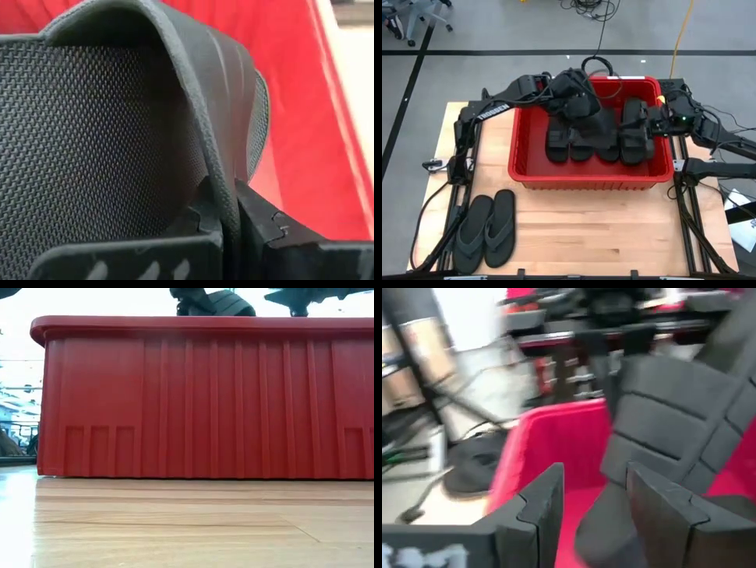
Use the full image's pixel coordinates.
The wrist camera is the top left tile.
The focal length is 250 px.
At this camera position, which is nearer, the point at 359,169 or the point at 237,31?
the point at 359,169

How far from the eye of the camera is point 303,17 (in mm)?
298

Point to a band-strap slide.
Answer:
[108,140]

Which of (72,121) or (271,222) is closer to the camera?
(271,222)

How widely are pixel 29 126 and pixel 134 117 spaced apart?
0.04 m

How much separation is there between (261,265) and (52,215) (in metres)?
0.10

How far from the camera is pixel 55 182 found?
0.12 m

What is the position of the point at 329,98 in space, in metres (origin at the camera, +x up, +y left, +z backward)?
(0.043, -0.148, -0.252)

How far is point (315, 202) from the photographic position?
29.1cm

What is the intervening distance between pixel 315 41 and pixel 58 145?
0.28 metres

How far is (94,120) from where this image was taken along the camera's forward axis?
0.392 ft

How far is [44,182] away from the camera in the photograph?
0.12m

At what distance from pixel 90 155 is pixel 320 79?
25.4 centimetres

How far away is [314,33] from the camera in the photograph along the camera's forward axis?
27.8 centimetres

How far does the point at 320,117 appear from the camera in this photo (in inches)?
10.71

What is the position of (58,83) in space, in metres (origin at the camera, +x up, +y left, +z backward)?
(0.024, 0.055, -0.111)

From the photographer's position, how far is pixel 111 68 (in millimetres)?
116
